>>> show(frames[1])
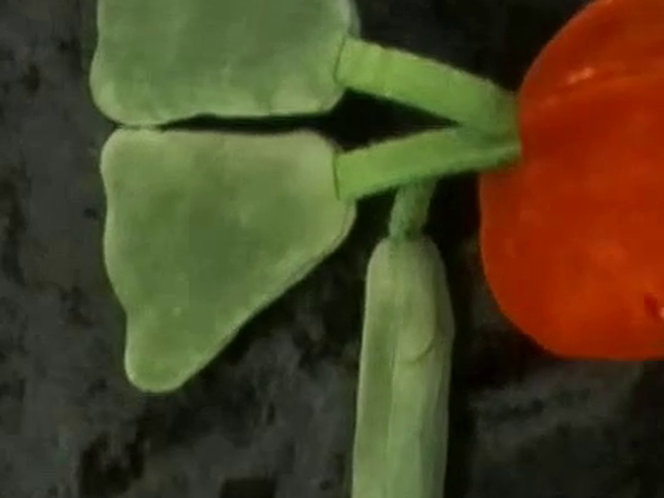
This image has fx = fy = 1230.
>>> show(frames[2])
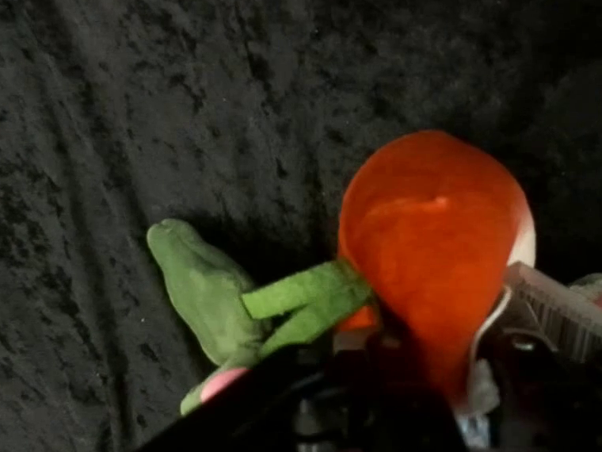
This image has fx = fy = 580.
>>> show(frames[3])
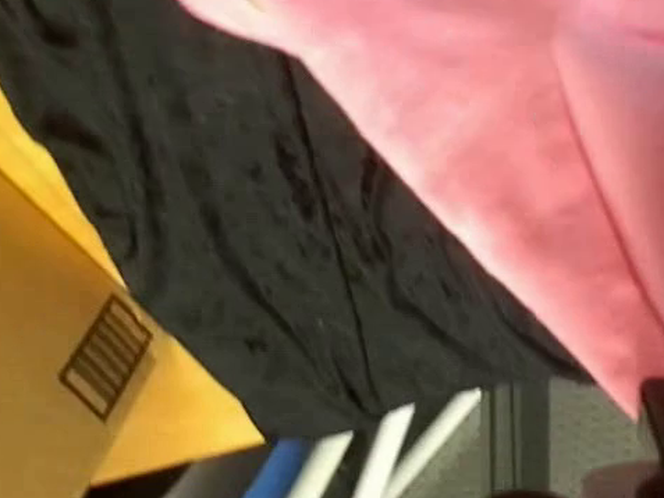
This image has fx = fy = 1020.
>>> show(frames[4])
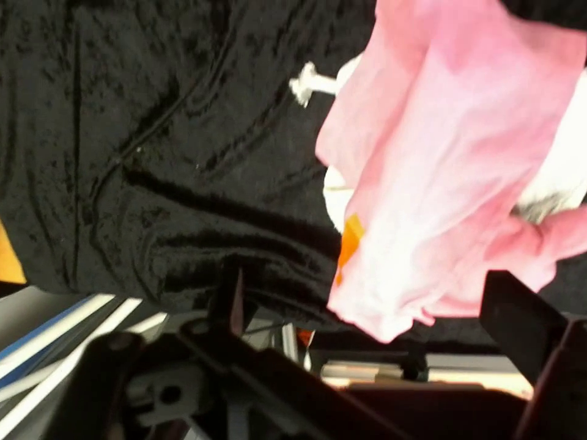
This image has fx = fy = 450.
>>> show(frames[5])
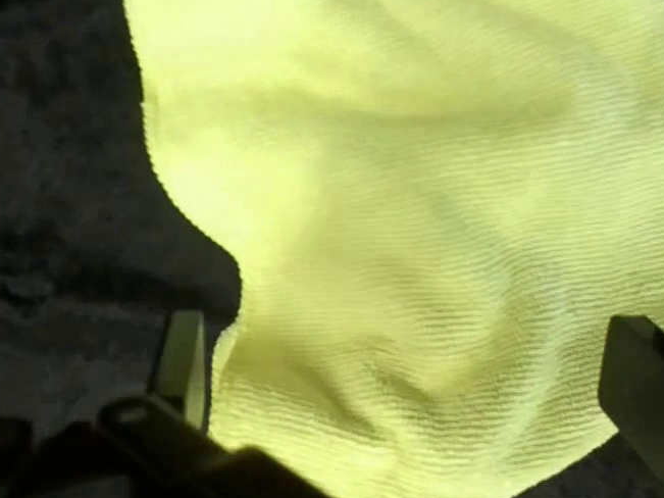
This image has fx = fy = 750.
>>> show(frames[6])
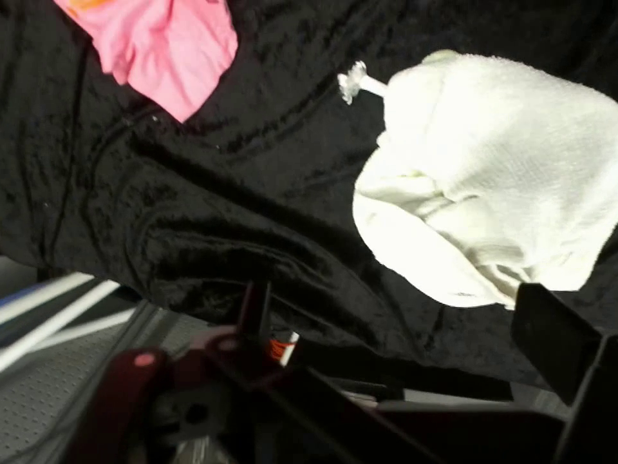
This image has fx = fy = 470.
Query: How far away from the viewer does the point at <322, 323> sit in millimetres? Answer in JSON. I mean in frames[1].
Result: {"result_mm": 312}
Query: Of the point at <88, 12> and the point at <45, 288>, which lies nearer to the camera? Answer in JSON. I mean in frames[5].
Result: {"result": "point at <88, 12>"}
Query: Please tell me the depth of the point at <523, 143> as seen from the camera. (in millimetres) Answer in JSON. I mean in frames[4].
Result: {"result_mm": 302}
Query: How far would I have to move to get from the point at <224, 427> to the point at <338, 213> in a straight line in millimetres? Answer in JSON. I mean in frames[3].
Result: {"result_mm": 211}
